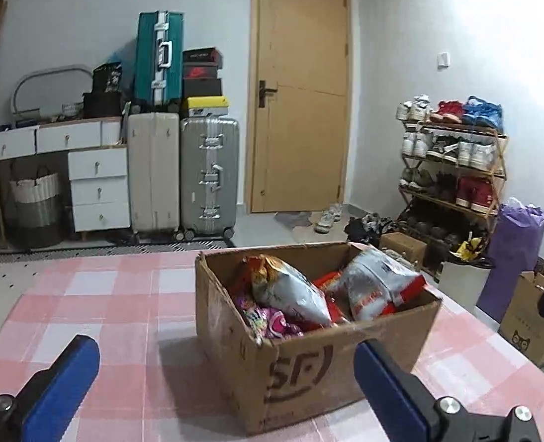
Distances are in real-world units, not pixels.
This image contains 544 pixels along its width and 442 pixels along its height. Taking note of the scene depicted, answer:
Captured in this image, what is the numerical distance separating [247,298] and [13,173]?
2234mm

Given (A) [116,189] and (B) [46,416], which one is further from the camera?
(A) [116,189]

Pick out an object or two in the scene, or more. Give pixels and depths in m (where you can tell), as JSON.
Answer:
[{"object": "tabletop", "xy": [116, 297], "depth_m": 0.448}, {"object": "snack box", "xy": [314, 330]}]

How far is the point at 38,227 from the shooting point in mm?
1640

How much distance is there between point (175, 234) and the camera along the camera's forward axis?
2.106 meters

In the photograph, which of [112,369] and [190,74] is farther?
[190,74]

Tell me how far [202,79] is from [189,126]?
41.3 cm

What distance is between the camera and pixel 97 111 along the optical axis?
1.710 meters

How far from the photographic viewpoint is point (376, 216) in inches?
98.51

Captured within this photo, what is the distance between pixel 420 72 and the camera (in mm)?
2050

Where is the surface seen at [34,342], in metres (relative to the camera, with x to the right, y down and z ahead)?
(-0.321, 0.161, 0.299)

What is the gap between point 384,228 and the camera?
2.199 meters

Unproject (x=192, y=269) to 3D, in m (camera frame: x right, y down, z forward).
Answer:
(-0.155, 0.094, 0.580)

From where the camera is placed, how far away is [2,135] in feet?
4.304

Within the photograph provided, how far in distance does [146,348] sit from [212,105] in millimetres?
2024

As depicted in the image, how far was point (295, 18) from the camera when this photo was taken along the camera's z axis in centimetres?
239.3

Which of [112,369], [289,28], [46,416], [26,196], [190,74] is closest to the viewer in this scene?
[46,416]

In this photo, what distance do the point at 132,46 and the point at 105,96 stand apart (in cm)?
56.6
